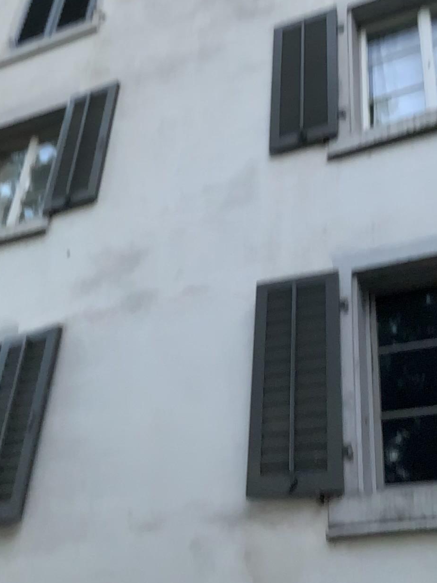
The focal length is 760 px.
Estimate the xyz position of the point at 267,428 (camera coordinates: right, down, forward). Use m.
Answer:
(0.28, 0.77, 4.32)

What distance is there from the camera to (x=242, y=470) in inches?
170

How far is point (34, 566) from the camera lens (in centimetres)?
473

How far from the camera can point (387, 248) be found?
465cm

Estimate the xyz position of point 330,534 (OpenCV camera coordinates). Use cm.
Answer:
(57, 123, 387)

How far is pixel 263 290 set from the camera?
4825 mm

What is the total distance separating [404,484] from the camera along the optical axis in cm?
400

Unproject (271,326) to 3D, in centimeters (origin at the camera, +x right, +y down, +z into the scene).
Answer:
(32, 21, 465)

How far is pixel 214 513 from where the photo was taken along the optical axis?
4.31 metres

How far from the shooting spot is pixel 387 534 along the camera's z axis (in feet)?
12.2

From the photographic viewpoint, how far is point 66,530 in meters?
4.78

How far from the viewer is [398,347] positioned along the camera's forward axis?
4.50m
